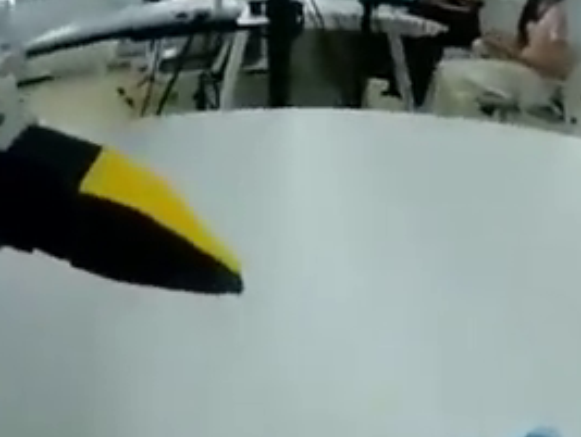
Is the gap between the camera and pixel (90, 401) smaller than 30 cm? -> Yes.
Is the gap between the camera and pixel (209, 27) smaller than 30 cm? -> No.
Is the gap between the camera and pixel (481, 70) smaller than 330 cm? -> Yes.
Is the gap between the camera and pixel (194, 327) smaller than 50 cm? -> Yes.
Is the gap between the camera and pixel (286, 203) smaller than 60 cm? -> Yes.
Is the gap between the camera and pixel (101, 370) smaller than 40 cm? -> Yes.
